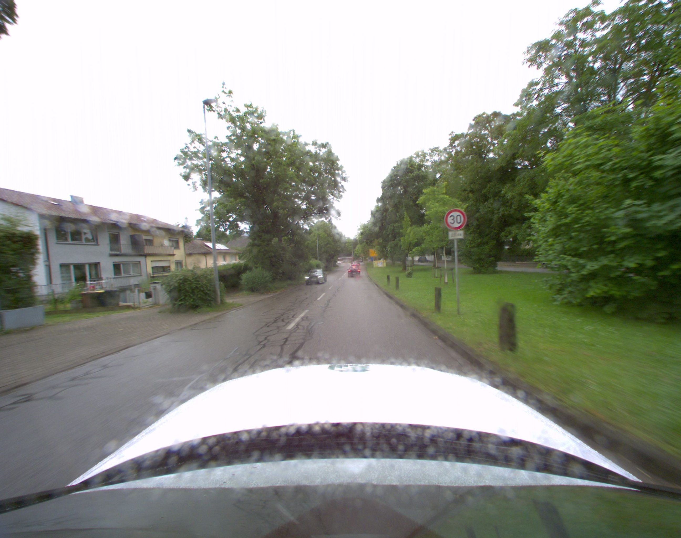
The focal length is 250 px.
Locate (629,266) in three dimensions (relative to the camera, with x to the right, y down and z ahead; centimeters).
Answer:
(666, -2, 597)

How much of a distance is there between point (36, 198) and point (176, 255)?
1305 centimetres

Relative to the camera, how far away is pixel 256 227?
60.6 ft

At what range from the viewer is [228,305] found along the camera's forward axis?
38.0ft

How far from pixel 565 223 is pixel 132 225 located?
34.5 metres

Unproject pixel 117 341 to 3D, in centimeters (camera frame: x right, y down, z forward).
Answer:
(-558, 178, 624)

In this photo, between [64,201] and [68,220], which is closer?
[68,220]

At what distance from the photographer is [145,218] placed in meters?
32.6

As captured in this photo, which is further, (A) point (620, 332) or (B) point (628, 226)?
(B) point (628, 226)

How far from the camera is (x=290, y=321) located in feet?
23.7

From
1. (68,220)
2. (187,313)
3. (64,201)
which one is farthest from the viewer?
(64,201)

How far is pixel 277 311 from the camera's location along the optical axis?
31.2 feet

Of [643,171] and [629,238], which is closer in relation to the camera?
[629,238]

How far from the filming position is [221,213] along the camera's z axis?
16155mm

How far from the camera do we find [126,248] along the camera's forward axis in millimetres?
25565

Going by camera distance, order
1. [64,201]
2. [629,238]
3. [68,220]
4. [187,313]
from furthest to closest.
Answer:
[64,201] > [68,220] > [187,313] > [629,238]

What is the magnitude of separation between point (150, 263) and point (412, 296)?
28453 mm

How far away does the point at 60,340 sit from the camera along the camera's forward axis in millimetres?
6160

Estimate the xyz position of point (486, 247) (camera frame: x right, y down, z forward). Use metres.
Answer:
(13.55, -1.94, 24.50)

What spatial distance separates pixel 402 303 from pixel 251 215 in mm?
13774

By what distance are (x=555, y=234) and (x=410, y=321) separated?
634cm

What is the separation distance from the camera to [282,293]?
1789 centimetres

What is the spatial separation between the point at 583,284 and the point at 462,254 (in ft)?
62.5
